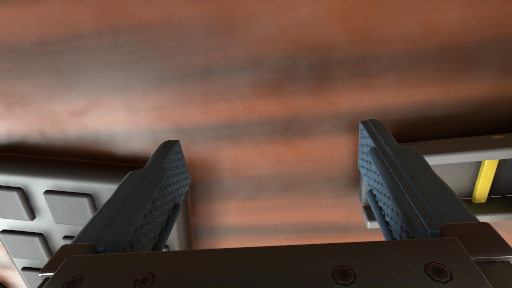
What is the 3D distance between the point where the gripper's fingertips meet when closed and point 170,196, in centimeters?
5.6

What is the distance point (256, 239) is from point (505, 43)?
0.23m

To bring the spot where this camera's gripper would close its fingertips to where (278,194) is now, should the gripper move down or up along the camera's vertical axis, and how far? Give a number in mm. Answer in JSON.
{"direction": "down", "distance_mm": 38}

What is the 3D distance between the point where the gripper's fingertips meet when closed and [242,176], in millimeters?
80

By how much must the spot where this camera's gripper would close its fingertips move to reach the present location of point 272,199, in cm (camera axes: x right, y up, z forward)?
(0.7, -4.2, 8.5)

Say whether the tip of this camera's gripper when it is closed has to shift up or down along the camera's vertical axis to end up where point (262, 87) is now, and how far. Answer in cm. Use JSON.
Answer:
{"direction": "up", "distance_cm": 4.3}

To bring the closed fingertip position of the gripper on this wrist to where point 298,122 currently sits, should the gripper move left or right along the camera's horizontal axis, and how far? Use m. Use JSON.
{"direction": "right", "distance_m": 0.024}

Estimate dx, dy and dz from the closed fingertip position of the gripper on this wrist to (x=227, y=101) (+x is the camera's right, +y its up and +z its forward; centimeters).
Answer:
(-2.7, 3.5, 4.3)

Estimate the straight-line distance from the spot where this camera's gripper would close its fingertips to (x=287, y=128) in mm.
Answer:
55

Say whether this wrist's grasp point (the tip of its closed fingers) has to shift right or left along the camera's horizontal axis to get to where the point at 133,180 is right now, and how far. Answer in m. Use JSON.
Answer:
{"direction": "left", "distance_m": 0.059}

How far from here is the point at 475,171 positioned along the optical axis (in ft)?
0.63

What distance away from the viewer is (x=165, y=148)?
0.14 metres

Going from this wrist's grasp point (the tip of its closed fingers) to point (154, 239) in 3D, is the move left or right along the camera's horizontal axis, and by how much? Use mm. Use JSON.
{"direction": "left", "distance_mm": 50}

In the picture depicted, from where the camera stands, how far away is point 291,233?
256 mm

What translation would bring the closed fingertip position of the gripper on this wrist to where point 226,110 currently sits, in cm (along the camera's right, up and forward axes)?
(-2.8, 2.9, 4.7)

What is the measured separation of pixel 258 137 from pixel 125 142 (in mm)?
105

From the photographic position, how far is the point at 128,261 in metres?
0.07

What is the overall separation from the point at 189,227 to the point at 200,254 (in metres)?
0.18

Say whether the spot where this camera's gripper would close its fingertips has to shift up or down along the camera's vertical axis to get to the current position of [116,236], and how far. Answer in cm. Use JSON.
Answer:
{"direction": "down", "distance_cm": 2.6}

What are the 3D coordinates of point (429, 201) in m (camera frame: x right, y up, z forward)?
(0.052, -0.017, 0.083)
